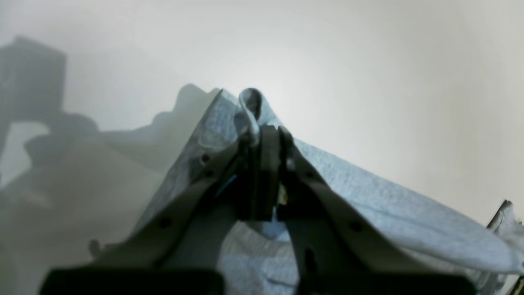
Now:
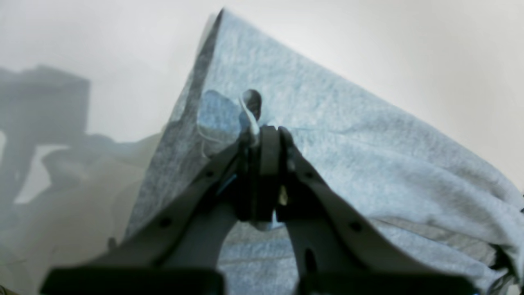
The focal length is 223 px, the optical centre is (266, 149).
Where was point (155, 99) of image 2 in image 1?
hidden
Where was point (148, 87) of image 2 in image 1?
hidden
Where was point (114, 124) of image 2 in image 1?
hidden
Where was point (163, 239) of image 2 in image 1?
on the gripper
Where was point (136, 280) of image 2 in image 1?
on the gripper
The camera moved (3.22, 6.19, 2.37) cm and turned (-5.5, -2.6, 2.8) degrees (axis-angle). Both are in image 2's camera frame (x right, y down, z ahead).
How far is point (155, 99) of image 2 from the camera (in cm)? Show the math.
In image 1: hidden, so can't triangulate
Estimated depth ~ 15.4 cm
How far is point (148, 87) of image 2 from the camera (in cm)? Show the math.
In image 1: hidden, so can't triangulate
Estimated depth ~ 15.2 cm
